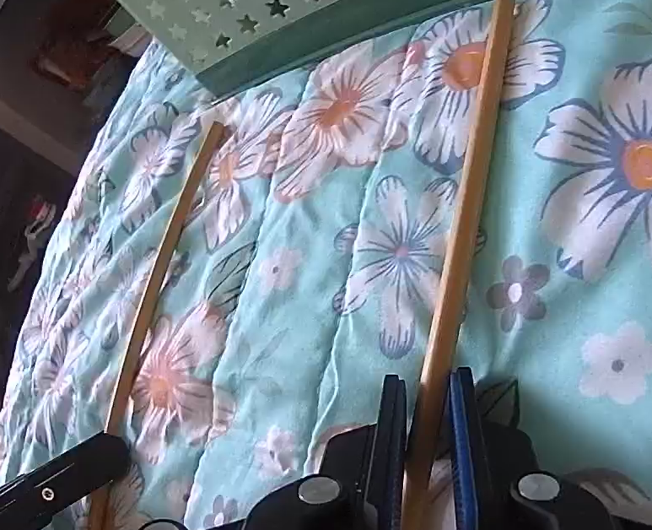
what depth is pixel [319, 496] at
~7.9 cm
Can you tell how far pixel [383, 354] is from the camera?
~13.5 cm
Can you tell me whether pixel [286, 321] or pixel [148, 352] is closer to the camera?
pixel [286, 321]
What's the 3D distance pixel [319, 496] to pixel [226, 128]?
~20.1 cm
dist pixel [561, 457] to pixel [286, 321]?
~9.5 cm
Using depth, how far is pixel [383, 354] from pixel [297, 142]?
~9.9 cm
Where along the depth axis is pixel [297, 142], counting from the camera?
~19.8 cm
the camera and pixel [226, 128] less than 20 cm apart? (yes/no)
no
